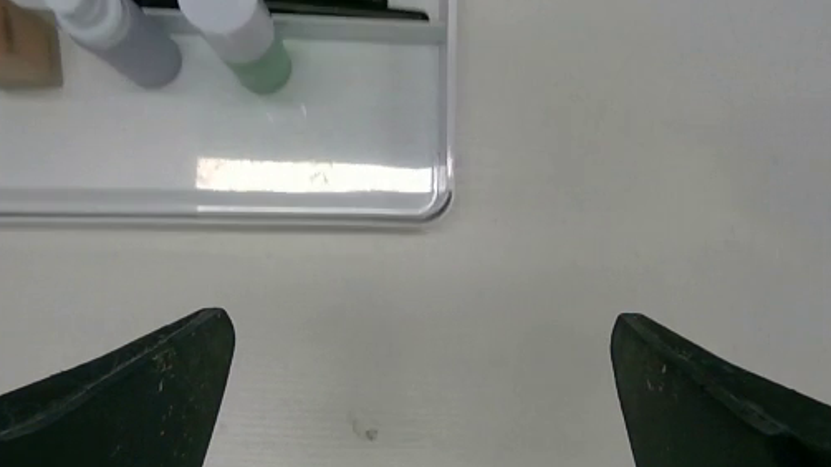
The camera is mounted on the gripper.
Going left to right through the image, is the beige bottle near (7, 40) the first of the beige bottle near (7, 40) and the green-white bottle near (237, 20) you would count? Answer in JSON.
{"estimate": "yes"}
With x increasing rightward, is the step dx from the image centre to the beige bottle near (7, 40) positive? Answer in JSON.
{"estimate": "no"}
If the image were spun a whole turn in its own plane, would the grey bottle near (108, 20) lie to the left or right of the green-white bottle near (237, 20)? Answer in JSON.
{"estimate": "left"}
